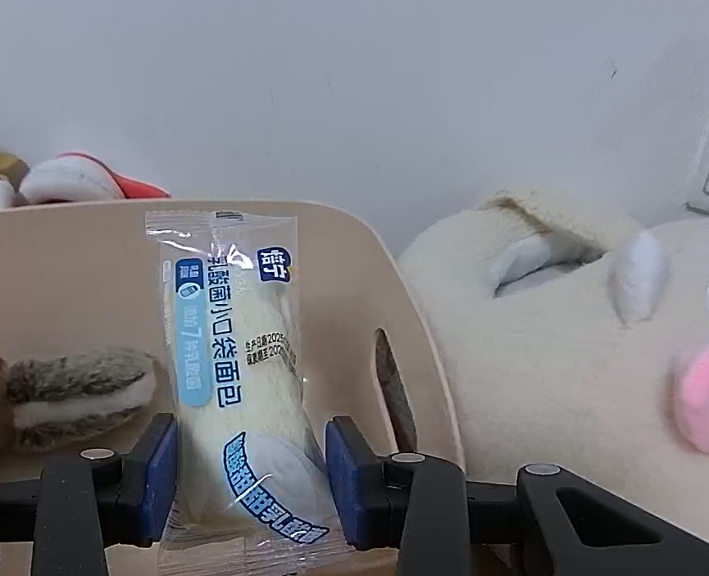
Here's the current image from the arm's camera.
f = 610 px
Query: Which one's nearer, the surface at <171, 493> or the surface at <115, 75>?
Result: the surface at <171, 493>
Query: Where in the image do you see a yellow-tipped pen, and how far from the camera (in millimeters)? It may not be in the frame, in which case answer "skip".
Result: skip
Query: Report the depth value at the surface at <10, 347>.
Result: 319 millimetres
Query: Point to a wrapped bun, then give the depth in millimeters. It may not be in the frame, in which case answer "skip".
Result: <249, 401>, 136 millimetres
